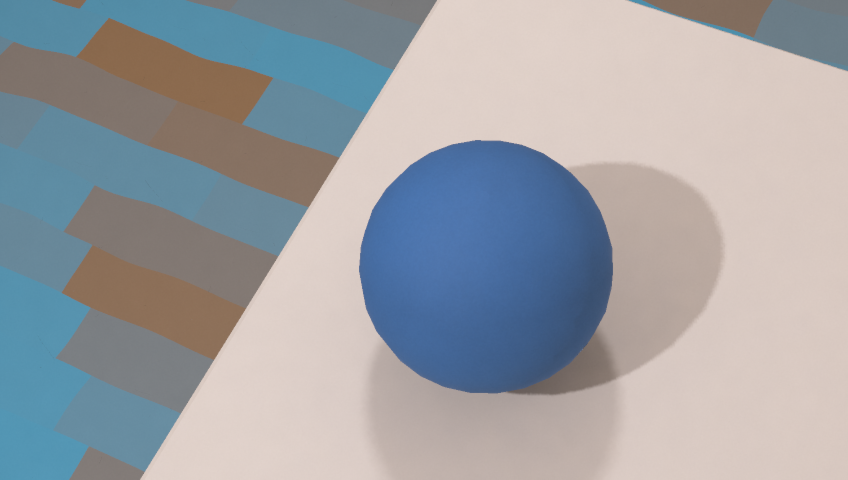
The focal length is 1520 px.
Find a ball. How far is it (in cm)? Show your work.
Position in the image: (486, 266)
Endpoints: (359, 266), (612, 266)
Span in the image = 612 - 359 = 253 px
Actual span ≈ 6.5 cm
Distance from the camera = focal length * actual span / span in the image = 1520 * 6.5 / 253 = 39.1 cm
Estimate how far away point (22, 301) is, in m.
1.393
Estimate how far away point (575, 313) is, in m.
0.378
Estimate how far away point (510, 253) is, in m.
0.368
